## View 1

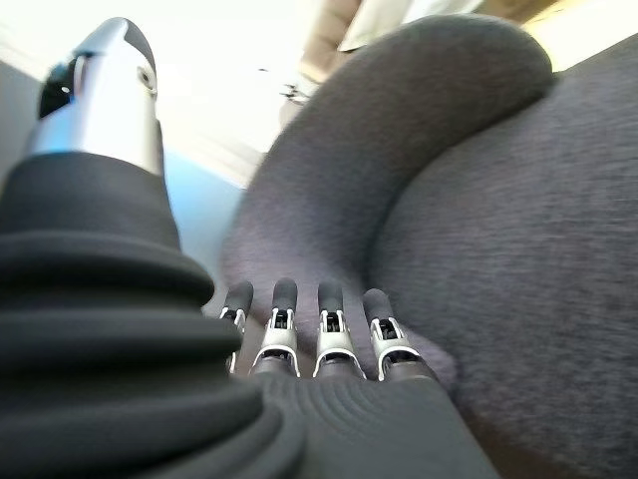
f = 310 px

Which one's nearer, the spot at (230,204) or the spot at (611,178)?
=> The spot at (611,178).
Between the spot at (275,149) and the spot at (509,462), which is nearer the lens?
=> The spot at (509,462).
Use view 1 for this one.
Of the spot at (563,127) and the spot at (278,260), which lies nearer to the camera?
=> The spot at (563,127).
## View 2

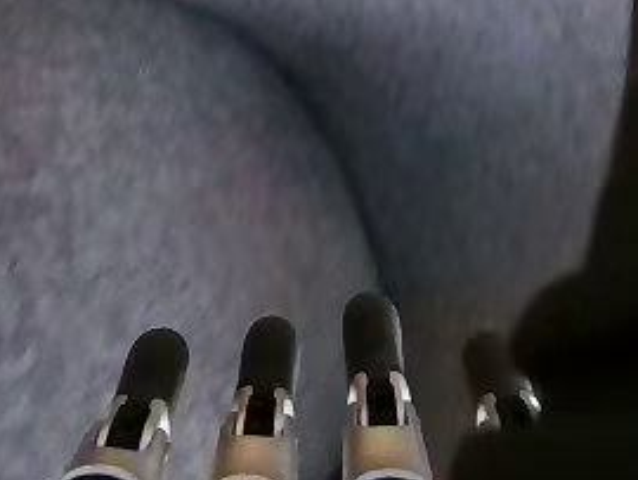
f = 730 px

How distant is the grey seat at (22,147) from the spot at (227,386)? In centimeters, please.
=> Around 20.9 cm.
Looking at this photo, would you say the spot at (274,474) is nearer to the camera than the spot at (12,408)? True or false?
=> True.
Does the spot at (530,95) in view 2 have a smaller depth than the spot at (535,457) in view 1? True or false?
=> False.
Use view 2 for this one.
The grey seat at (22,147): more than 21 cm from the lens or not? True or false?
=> True.
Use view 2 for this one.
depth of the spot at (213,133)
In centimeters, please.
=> Around 62.1 cm.
